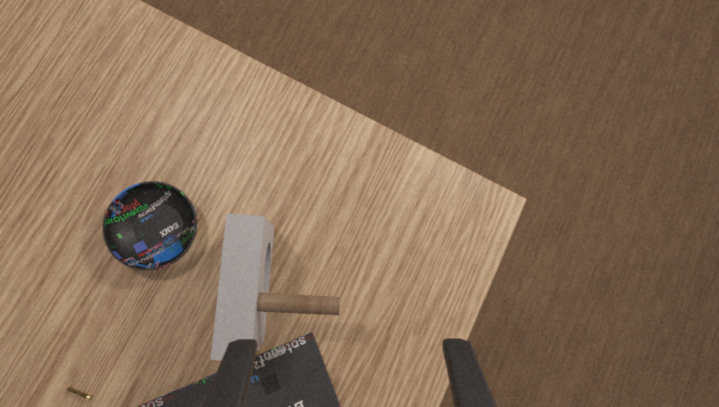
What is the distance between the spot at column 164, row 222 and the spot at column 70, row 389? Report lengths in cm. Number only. 17.7
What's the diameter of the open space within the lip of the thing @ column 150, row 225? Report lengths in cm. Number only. 8.4
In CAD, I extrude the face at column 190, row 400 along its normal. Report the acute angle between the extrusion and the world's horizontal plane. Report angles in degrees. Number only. 90
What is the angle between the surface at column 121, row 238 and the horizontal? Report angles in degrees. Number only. 42
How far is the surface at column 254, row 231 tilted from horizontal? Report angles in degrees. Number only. 0
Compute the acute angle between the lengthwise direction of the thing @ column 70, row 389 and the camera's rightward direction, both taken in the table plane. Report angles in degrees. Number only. 24
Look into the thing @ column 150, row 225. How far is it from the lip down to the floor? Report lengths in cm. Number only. 2.2
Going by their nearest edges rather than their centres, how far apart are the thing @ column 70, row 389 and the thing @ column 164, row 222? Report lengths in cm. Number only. 12.6
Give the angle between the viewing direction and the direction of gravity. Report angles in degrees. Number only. 10
